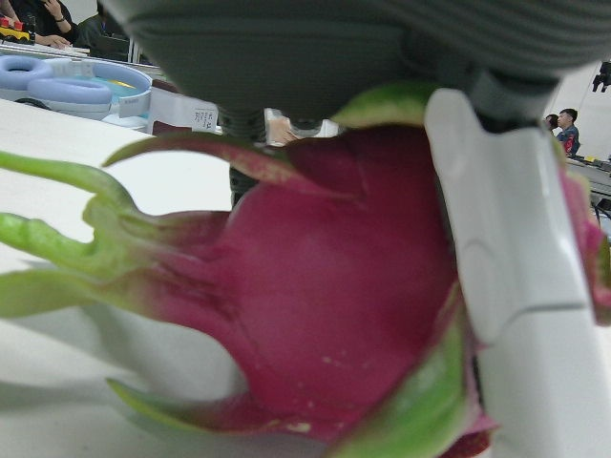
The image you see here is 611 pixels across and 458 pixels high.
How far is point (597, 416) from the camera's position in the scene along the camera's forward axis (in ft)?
0.219

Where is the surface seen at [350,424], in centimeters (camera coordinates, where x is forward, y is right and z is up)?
(10.1, 1.0, -4.5)

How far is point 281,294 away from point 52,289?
0.321ft

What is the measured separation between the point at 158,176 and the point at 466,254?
332 mm

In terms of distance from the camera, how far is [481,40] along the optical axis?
0.221 ft

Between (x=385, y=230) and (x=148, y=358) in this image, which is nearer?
(x=385, y=230)

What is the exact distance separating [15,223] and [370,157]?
0.144 metres

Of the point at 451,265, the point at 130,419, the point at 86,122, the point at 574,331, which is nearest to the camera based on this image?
the point at 574,331

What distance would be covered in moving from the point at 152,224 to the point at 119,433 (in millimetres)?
63

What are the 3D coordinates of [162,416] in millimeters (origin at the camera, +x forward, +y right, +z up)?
(131, -43, -56)

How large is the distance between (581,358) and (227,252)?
7.8cm

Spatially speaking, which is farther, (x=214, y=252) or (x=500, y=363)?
(x=214, y=252)

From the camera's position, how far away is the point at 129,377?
0.152 meters

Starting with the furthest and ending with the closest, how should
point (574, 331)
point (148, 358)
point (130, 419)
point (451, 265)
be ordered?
point (148, 358) > point (130, 419) > point (451, 265) > point (574, 331)

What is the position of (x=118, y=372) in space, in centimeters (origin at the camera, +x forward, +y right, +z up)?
(15.4, -6.6, -5.1)

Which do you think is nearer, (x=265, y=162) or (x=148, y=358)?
(x=265, y=162)

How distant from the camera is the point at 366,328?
0.328ft

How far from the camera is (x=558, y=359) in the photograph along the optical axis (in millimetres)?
67

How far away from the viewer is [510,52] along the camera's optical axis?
0.220 ft

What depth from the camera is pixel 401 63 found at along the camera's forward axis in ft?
0.266

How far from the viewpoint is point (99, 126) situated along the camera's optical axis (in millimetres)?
491

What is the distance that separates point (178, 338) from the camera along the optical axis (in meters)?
0.177

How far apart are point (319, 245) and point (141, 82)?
65.8cm
